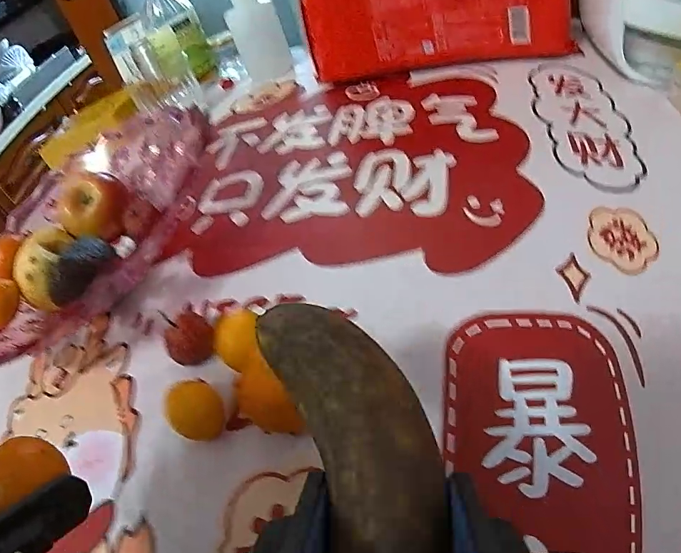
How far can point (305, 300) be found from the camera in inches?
10.33

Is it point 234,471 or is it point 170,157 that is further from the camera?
point 170,157

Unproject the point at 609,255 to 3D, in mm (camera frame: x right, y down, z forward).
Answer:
(160, -20, 229)

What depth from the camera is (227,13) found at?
1.528 feet

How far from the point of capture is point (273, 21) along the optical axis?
0.472 m

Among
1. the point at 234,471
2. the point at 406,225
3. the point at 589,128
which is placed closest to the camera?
the point at 234,471

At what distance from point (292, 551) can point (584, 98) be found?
42.8cm

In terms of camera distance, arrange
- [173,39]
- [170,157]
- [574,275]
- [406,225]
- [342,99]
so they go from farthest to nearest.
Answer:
1. [173,39]
2. [342,99]
3. [170,157]
4. [406,225]
5. [574,275]

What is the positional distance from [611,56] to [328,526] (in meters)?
0.501

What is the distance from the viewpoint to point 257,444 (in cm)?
21.1

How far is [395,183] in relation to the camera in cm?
31.2

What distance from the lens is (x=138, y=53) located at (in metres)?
0.538

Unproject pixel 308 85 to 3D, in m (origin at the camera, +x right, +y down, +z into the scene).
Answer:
(-0.041, -0.222, 0.470)

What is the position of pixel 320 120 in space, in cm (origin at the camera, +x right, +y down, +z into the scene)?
(-2.2, -15.1, 40.3)

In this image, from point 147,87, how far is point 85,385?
0.485 metres

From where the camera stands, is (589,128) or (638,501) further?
(589,128)

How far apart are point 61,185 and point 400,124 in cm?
34.5

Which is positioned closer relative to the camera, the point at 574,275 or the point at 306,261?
the point at 574,275

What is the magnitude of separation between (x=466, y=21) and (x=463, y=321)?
1.100 feet

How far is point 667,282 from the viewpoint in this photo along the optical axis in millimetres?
207

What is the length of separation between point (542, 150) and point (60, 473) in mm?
353

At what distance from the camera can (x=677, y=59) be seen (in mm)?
300

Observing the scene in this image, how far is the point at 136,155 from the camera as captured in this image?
38.9cm
